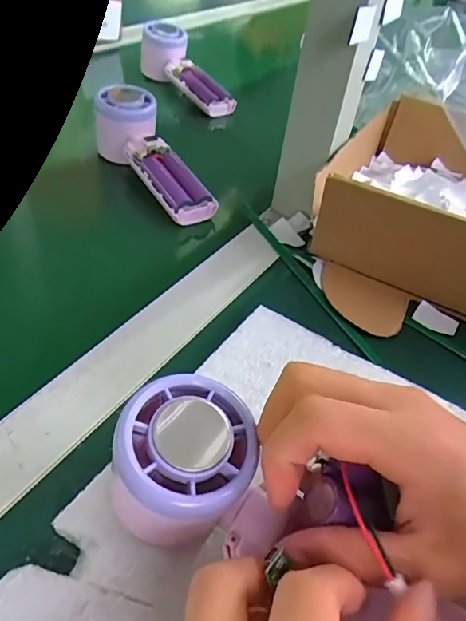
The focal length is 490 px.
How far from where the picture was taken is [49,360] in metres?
0.84

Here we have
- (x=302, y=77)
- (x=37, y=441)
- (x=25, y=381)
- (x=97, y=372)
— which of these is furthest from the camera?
(x=25, y=381)

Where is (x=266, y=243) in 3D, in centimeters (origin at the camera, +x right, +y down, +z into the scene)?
(2.7, -5.3, 39.5)

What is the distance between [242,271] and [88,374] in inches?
5.65

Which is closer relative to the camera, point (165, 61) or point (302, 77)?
point (302, 77)

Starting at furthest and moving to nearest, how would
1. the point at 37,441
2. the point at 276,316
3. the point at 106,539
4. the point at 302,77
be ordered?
the point at 302,77, the point at 276,316, the point at 37,441, the point at 106,539

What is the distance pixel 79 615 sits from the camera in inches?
7.39

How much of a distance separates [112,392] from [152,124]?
0.28 meters

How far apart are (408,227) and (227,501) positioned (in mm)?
233

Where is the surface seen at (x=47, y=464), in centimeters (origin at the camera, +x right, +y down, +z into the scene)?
(-9.2, 7.6, 24.4)

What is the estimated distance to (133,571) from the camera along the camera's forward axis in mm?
203

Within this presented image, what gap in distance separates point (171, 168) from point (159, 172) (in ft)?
0.04

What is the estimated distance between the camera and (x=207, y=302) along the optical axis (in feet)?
1.14

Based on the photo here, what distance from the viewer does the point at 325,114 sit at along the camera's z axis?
0.36 meters

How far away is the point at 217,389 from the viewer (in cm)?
20.6

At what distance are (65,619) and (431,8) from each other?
1.82 meters

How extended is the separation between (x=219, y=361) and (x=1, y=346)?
0.65 meters

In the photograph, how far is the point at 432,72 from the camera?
1.355ft

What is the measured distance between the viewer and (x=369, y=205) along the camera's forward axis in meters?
0.34

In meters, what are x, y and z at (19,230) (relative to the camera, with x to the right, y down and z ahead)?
(-0.321, -0.121, 0.741)

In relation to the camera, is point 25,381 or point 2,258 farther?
point 25,381

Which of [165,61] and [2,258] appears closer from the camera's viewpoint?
[165,61]

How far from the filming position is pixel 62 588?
0.20 m
